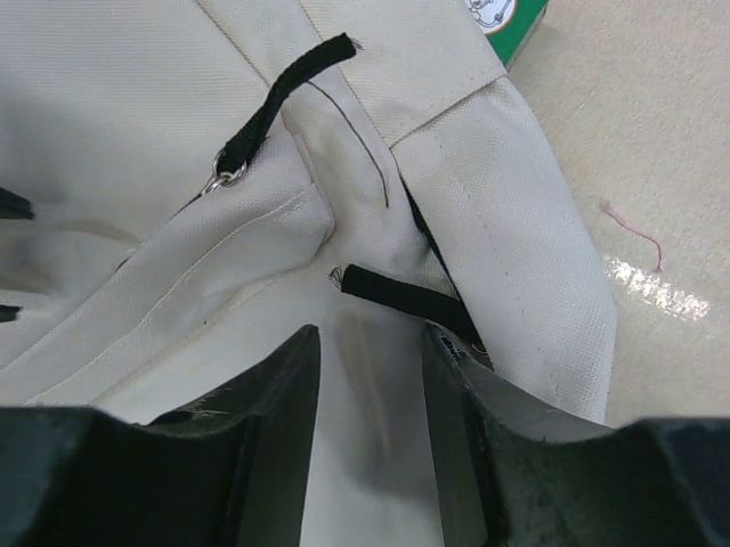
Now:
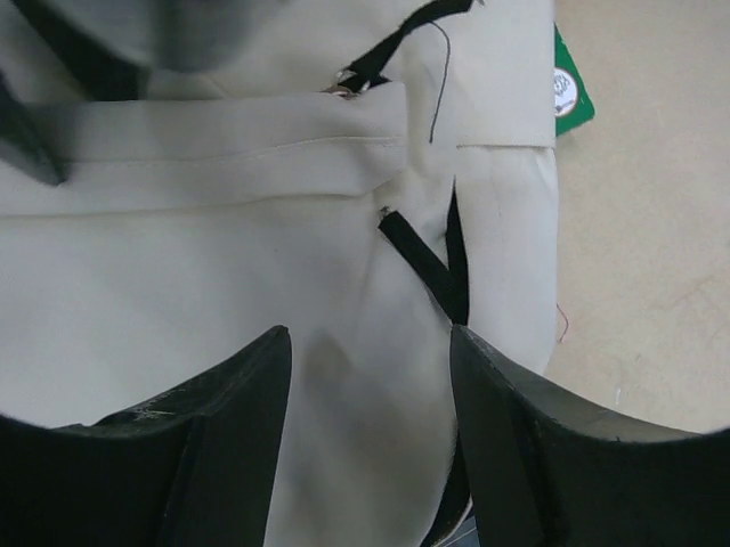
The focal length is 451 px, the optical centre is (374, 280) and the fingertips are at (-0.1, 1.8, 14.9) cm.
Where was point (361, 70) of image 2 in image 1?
[234, 151]
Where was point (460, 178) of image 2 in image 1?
[410, 179]
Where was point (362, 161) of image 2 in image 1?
[283, 233]
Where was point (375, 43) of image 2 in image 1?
[244, 124]
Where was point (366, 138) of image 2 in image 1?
[270, 213]
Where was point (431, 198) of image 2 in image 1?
[386, 222]
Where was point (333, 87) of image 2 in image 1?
[213, 177]
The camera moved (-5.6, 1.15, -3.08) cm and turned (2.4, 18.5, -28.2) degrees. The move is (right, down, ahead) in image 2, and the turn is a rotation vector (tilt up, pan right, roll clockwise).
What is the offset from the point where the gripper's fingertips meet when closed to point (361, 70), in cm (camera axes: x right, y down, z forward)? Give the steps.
Same point in image 1: (234, 151)
Lens distortion: small
Corrected for the turn = (234, 151) rotated by (-2.4, -18.5, 28.2) degrees = (150, 59)
Disparity in x = 150 − 361 = -211 px
Pixels from centre = 150 − 374 = -224 px
Depth = (focal length × move right − pixels from centre × move ahead) / disparity = (451 × (-5.6) − (-224) × (-3.08)) / (-211) = (-2525.6 − 689.92) / (-211) = -3215.52 / (-211) = 15.2 cm
Right of the camera = (x − centre x) × depth / focal length = (361 − 374) × 15.2 / 451 = -0.4 cm
Down from the camera = (y − centre y) × depth / focal length = (70 − 280) × 15.2 / 451 = -7.1 cm
Offset = (right, down, depth) − fingertips = (-0.4, -7.1, 15.2) − (-0.1, 1.8, 14.9) = (-0.3, -8.9, 0.3) cm
Is that point where the fingertips would close? no
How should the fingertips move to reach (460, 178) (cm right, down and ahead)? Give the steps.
Same point in image 1: (410, 179)
Lens distortion: small
Corrected for the turn = (410, 179) rotated by (-2.4, -18.5, 28.2) degrees = (308, 191)
Disparity in x = 308 − 460 = -152 px
Pixels from centre = 308 − 374 = -66 px
Depth = (focal length × move right − pixels from centre × move ahead) / disparity = (451 × (-5.6) − (-66) × (-3.08)) / (-152) = (-2525.6 − 203.28) / (-152) = -2728.88 / (-152) = 18.0 cm
Right of the camera = (x − centre x) × depth / focal length = (460 − 374) × 18.0 / 451 = 3.4 cm
Down from the camera = (y − centre y) × depth / focal length = (178 − 280) × 18.0 / 451 = -4.1 cm
Offset = (right, down, depth) − fingertips = (3.4, -4.1, 18.0) − (-0.1, 1.8, 14.9) = (3.5, -5.9, 3.1) cm
Is that point where the fingertips would close? no
